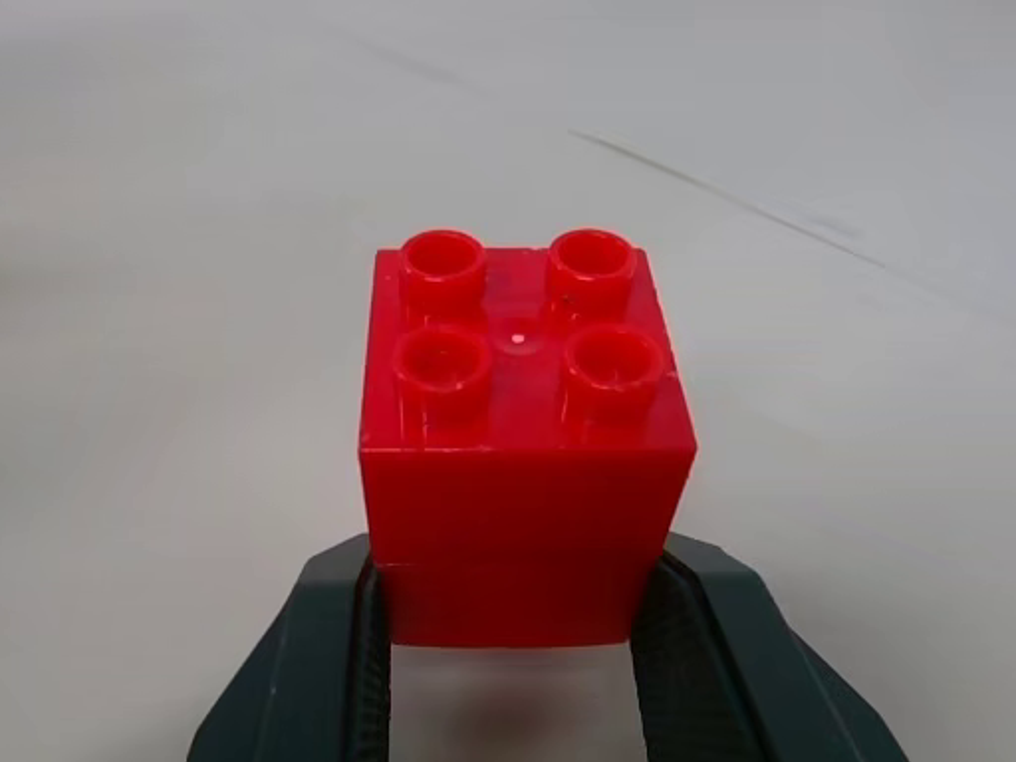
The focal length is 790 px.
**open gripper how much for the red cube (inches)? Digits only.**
1.2

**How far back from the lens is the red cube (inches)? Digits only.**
2.9

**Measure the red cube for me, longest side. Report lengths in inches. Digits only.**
1.8

